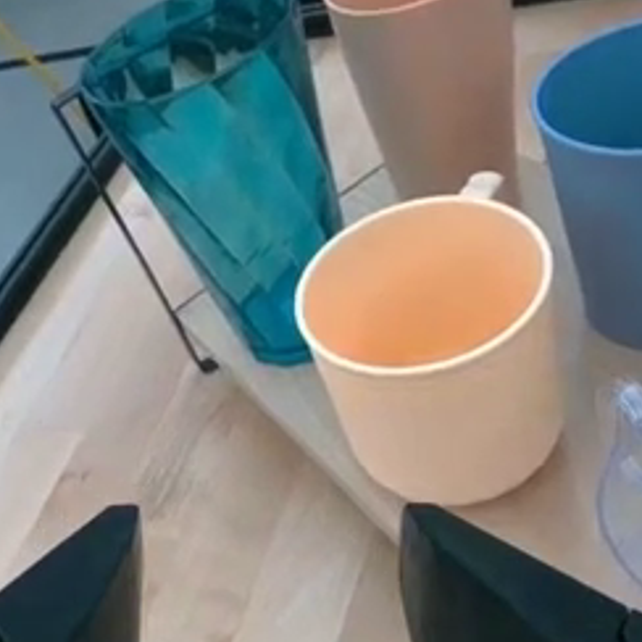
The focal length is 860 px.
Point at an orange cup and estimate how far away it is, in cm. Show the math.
Pixel: (427, 285)
Opposite edges: (392, 206), (506, 490)
Apparent size = √((506 - 392)² + (490 - 206)²) = 306 px
Real size ≈ 11.1 cm
Depth = focal length × real size / apparent size = 860 × 11.1 / 306 = 31.2 cm
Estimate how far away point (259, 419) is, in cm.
45.7
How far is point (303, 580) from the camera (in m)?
0.382
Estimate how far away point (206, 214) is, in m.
0.340
